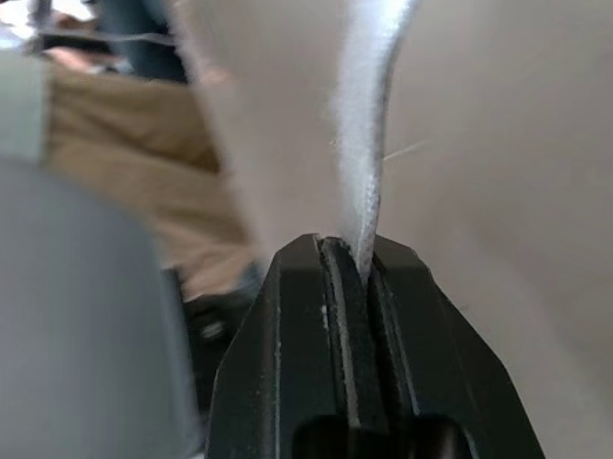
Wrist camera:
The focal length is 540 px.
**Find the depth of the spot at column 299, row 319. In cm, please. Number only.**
6.6

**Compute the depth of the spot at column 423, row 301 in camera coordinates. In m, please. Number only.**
0.068

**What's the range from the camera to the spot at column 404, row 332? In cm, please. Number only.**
6.4

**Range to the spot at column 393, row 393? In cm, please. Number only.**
6.0

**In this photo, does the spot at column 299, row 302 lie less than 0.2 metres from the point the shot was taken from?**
Yep.

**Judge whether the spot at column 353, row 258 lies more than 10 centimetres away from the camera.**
Nope.

